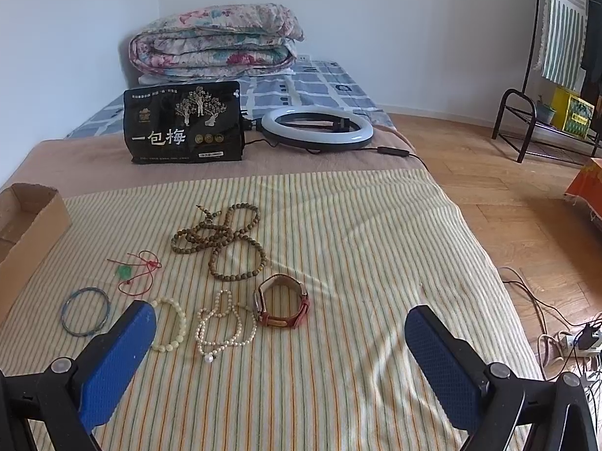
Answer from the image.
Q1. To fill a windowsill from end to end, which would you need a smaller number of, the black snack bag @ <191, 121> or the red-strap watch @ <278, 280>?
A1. the black snack bag

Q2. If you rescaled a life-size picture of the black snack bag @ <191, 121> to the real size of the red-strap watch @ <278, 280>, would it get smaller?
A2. yes

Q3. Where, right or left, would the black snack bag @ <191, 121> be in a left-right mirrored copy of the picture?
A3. right

